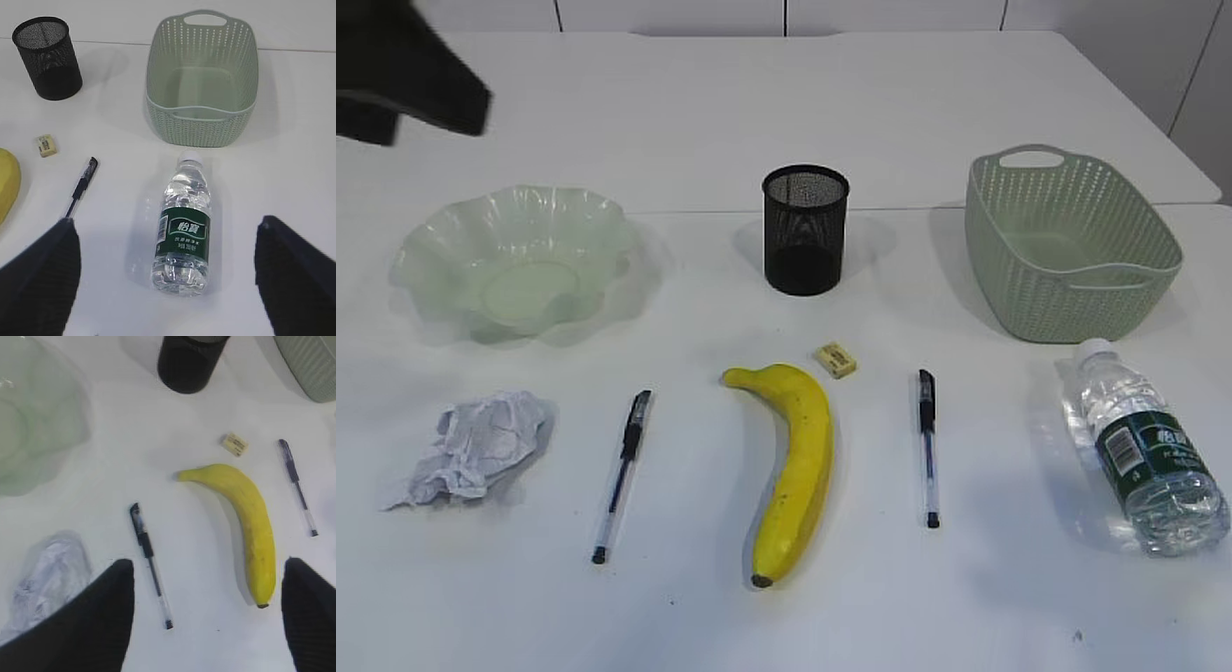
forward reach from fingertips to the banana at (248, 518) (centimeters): 29.3
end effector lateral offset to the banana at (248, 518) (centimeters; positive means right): 5.4
